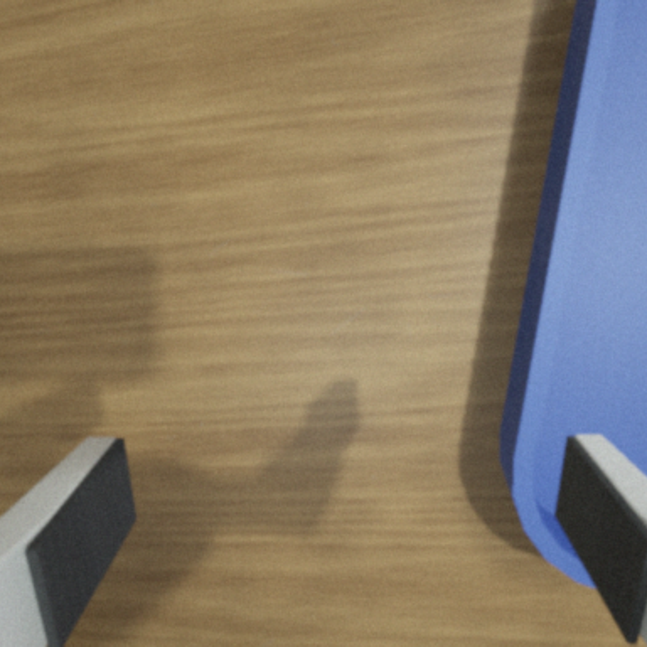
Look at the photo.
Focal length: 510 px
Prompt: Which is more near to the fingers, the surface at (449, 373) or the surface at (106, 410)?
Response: the surface at (449, 373)

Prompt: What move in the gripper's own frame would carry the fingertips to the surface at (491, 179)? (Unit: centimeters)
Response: 5.6 cm right / 4.6 cm up / 12.6 cm forward

